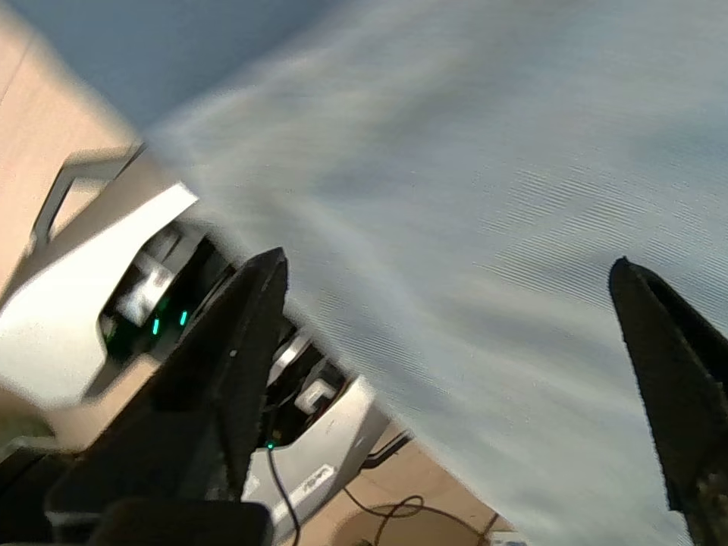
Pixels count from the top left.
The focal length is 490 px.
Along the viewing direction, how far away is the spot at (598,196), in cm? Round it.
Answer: 18 centimeters
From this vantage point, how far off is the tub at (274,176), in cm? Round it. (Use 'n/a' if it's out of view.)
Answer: n/a
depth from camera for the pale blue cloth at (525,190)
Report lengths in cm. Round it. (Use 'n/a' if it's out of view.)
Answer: 18 centimeters
